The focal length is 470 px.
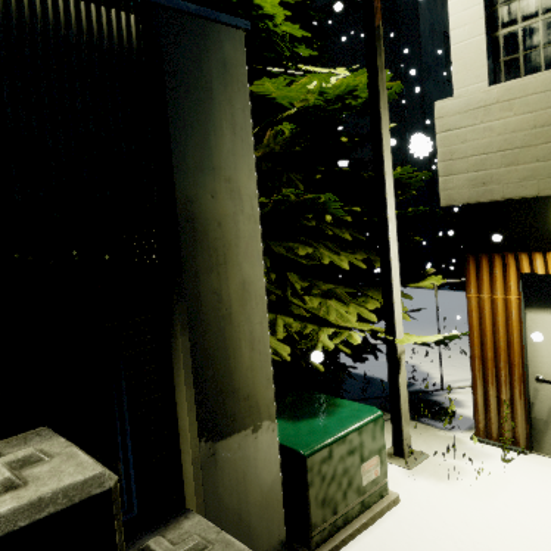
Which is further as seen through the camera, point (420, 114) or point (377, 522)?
point (420, 114)

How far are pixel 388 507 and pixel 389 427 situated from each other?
8.03 feet

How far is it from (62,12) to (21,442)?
2970 mm

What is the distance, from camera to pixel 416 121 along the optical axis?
2322 cm

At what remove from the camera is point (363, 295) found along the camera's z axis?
7.70m

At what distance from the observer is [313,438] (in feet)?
16.1

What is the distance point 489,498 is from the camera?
18.6ft

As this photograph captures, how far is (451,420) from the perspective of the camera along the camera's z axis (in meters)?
7.47

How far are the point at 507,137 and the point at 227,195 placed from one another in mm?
4217

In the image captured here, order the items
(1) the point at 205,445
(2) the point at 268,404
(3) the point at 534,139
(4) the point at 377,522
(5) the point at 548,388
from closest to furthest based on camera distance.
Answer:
1. (1) the point at 205,445
2. (2) the point at 268,404
3. (4) the point at 377,522
4. (3) the point at 534,139
5. (5) the point at 548,388

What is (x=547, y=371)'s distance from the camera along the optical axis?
6708 mm

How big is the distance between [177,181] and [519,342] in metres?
5.36

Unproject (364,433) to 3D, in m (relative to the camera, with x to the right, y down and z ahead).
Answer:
(0.94, 1.71, 5.31)

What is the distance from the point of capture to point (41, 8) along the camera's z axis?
3.15m

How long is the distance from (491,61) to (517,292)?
10.4 feet

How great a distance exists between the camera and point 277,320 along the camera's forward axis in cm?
658

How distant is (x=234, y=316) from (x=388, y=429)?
15.3 feet

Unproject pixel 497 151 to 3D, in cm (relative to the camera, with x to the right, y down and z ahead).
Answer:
(290, -167, 644)

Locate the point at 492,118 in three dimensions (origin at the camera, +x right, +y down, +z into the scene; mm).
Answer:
(2840, -2095, 6421)

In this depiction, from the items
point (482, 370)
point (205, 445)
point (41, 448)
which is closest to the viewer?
point (41, 448)

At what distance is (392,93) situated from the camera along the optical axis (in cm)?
756

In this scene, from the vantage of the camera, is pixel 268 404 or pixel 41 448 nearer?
pixel 41 448

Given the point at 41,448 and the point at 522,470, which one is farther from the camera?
the point at 522,470
